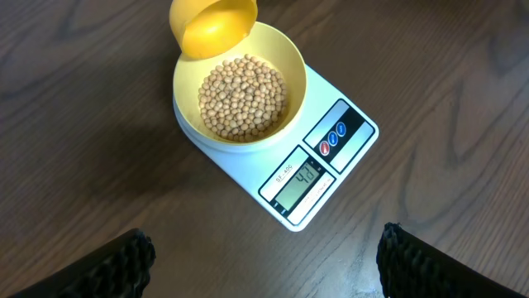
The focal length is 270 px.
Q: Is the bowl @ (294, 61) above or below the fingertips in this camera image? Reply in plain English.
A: The bowl @ (294, 61) appears above the fingertips in the camera image.
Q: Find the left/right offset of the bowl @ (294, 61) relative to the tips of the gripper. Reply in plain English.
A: Measured left/right from the fingertips, the bowl @ (294, 61) sits 0.028 metres right.
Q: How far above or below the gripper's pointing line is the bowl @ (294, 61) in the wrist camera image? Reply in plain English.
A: The TCP, moving up or down in the tool frame to center on the bowl @ (294, 61), needs to go 0.034 metres up.
